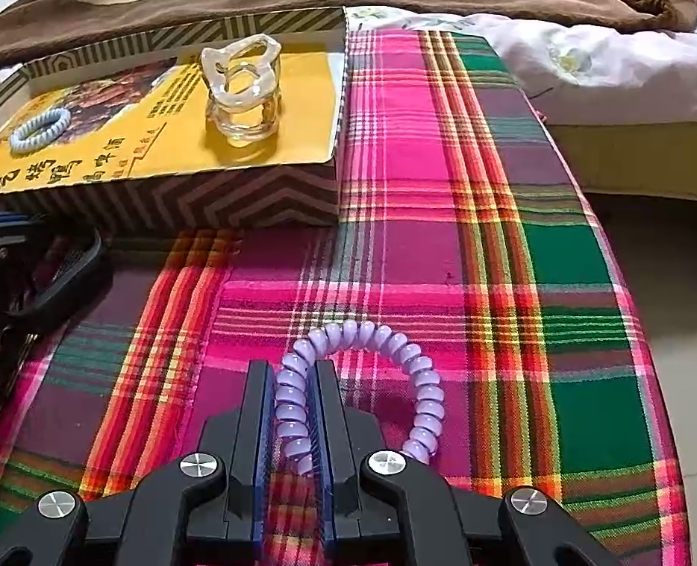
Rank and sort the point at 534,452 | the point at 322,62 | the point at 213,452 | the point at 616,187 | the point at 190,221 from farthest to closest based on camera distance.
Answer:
the point at 616,187
the point at 322,62
the point at 190,221
the point at 534,452
the point at 213,452

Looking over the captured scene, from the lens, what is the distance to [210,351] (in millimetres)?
163

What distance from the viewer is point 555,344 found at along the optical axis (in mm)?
158

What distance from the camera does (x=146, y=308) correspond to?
17.7cm

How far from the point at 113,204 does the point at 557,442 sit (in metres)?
0.207

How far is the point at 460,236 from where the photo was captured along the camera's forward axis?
7.72 inches

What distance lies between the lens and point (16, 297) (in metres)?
0.166

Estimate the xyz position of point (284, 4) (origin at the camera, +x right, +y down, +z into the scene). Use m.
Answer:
(-0.083, -0.408, 0.581)

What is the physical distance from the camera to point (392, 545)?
6.9cm

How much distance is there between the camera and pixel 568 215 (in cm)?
20.2

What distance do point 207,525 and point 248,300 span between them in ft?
0.386

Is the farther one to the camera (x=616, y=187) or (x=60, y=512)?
(x=616, y=187)

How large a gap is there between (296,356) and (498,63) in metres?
0.301

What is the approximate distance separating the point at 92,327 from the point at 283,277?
0.276 feet

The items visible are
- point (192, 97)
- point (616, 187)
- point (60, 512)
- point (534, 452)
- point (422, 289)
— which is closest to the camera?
point (60, 512)

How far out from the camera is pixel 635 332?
0.518 feet

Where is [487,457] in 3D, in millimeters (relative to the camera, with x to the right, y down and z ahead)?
(45, 55, 133)

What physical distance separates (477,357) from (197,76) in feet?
0.970

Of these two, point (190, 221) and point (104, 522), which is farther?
point (190, 221)

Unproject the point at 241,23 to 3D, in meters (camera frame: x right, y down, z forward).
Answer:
(-0.084, -0.216, 0.331)

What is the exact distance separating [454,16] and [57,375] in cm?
60.0

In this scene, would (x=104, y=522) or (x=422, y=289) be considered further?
(x=422, y=289)

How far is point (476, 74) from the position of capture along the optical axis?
0.302 meters
